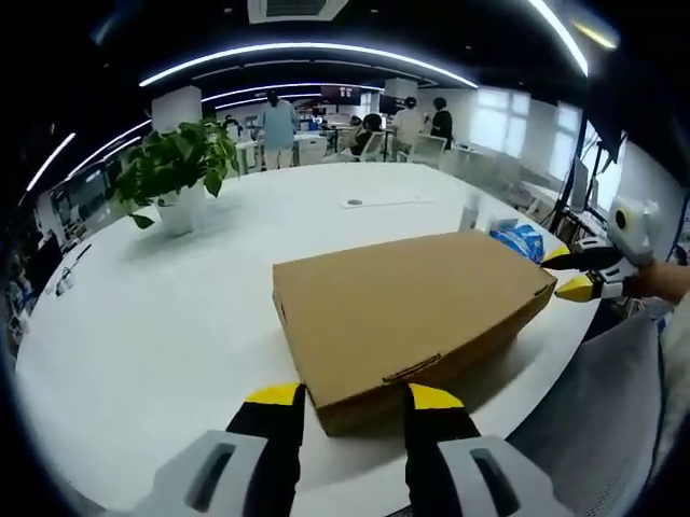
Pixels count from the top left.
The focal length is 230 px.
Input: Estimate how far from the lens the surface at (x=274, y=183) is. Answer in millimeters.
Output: 751 mm
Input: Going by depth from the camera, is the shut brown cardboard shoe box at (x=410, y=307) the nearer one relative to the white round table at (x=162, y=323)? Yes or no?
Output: yes
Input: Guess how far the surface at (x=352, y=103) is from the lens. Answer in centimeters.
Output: 251.0 cm
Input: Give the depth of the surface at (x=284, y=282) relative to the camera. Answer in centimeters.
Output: 18.6 cm
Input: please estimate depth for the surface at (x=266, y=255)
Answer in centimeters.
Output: 38.9 cm
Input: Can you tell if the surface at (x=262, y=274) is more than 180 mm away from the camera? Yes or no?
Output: yes
